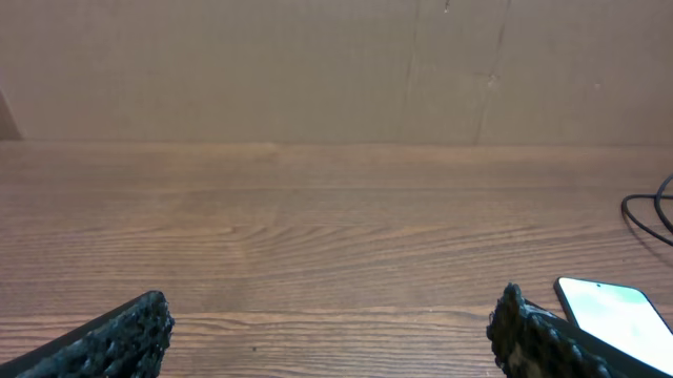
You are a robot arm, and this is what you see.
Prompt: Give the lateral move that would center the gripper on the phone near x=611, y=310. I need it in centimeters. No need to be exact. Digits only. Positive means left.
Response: -25

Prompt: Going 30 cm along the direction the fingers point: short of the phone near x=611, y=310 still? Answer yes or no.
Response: No

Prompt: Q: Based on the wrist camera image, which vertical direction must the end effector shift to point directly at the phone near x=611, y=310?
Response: down

